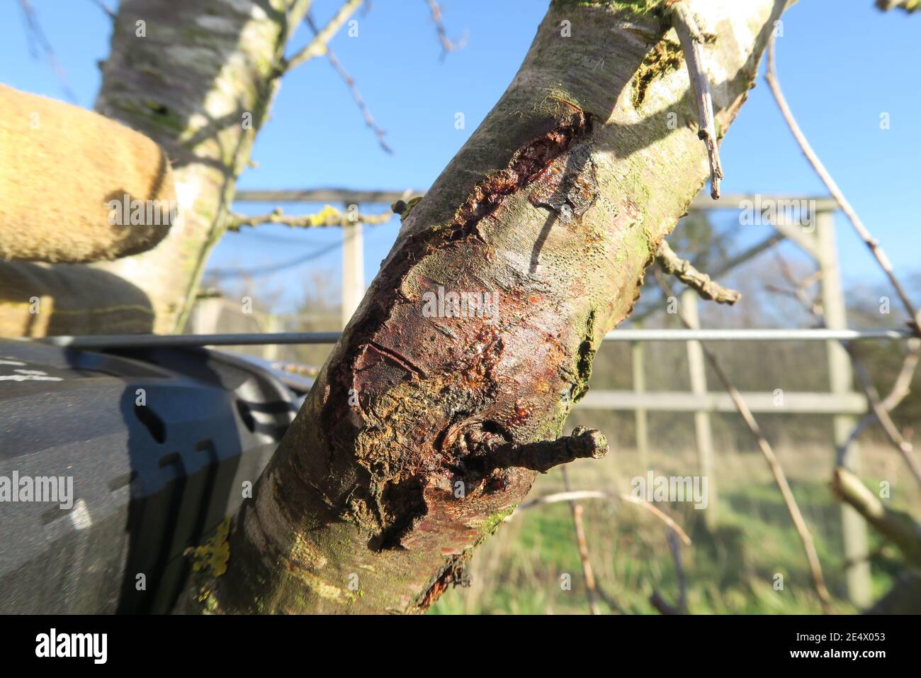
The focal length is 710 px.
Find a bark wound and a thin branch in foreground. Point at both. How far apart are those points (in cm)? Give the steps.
Bark wound: at (460, 371), depth ≈ 25.1 cm
Thin branch in foreground: at (770, 461), depth ≈ 50.1 cm
Offset in the image plane ≈ 23.0 cm
Depth offset = 50.1 − 25.1 = 25.0 cm
Straight-line distance = √(offset in the image plane² + depth offset²) = √(23.0² + 25.0²) = 34.0 cm
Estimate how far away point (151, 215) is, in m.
0.349
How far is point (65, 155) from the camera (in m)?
0.313
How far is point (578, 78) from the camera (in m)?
0.265
